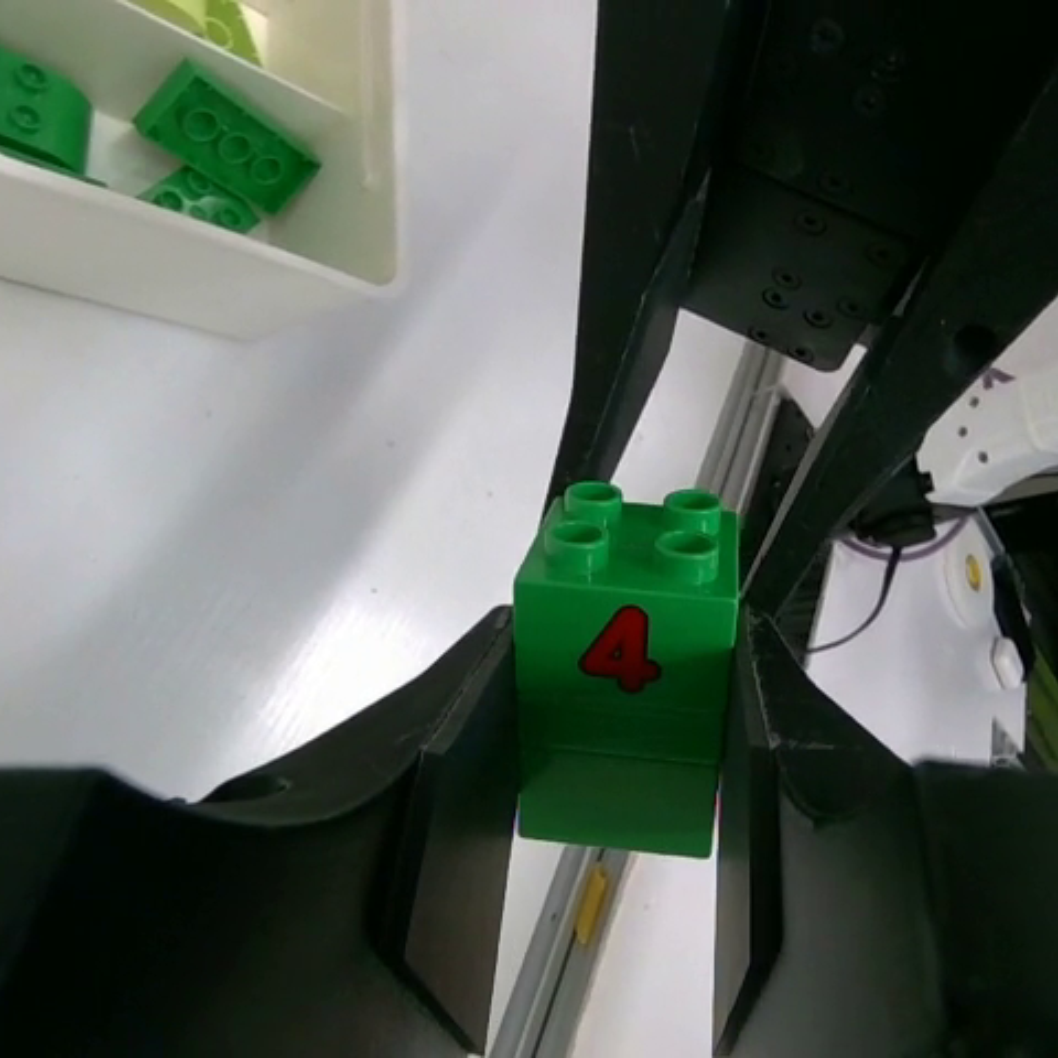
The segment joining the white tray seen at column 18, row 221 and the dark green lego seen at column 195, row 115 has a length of 0.092 m.
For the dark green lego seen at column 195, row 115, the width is 0.031 m.
